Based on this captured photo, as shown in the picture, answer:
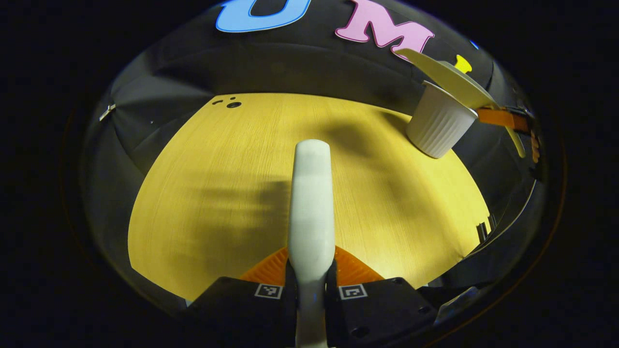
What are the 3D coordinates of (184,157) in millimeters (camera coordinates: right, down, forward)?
(-313, -55, 292)

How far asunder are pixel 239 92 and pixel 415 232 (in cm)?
85.0

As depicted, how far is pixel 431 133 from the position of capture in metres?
0.39

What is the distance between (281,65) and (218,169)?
51.7 centimetres

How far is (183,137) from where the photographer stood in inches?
13.35

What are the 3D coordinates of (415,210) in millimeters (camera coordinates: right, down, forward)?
(243, 85, 287)

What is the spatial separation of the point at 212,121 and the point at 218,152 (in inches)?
7.84

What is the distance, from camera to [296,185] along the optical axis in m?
0.13

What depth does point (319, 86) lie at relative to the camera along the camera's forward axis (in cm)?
56.5

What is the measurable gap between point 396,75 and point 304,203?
736mm

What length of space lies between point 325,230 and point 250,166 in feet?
0.81

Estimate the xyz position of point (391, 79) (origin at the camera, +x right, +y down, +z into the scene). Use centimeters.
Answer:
(36.4, -49.3, 47.9)

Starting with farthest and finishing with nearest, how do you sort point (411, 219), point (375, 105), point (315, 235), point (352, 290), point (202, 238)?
point (375, 105), point (411, 219), point (202, 238), point (315, 235), point (352, 290)

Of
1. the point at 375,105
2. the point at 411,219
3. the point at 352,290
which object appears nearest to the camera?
the point at 352,290

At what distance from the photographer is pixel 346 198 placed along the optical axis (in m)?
0.29

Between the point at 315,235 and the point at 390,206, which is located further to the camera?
the point at 390,206

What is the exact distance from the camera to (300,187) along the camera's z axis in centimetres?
12.7

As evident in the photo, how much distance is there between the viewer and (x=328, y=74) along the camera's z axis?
50.0 cm

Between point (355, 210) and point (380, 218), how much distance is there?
55 mm

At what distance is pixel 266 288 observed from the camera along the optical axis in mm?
64

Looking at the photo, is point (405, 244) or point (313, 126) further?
point (313, 126)

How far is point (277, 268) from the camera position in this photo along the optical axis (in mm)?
96
